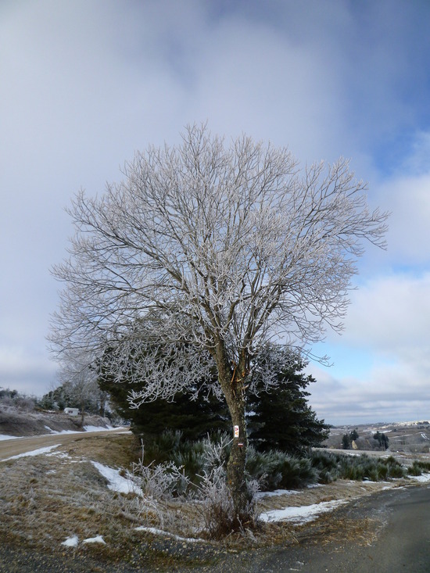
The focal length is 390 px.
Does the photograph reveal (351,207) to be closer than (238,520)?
No

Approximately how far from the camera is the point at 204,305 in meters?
7.39

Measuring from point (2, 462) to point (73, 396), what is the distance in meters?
27.7

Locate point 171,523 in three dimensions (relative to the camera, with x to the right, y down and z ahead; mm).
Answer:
(-655, 3578, 5957)

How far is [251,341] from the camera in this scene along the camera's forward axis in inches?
275

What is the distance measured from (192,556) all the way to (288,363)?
5.87 metres

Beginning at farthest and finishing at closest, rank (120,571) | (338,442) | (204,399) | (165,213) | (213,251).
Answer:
(338,442), (204,399), (165,213), (213,251), (120,571)

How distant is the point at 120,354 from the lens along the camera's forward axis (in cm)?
885

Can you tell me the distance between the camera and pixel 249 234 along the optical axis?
726 centimetres

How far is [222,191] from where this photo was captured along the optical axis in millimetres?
8242

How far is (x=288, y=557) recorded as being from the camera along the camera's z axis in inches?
190

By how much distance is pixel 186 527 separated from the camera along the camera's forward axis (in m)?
6.00

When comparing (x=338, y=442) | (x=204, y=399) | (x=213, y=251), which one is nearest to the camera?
(x=213, y=251)

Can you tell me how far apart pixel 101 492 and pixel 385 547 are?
15.5 feet

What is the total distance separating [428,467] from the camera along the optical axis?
21.3 m

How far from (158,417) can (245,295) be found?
6.22 m

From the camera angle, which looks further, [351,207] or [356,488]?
[356,488]

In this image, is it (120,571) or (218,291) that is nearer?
(120,571)

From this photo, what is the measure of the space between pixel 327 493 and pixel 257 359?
4660mm

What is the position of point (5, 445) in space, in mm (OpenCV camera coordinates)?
(-7540, 5722, 14219)

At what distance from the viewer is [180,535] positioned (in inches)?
224

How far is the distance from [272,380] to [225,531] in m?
7.86

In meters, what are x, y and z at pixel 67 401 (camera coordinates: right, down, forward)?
(-16.17, 12.61, 43.28)
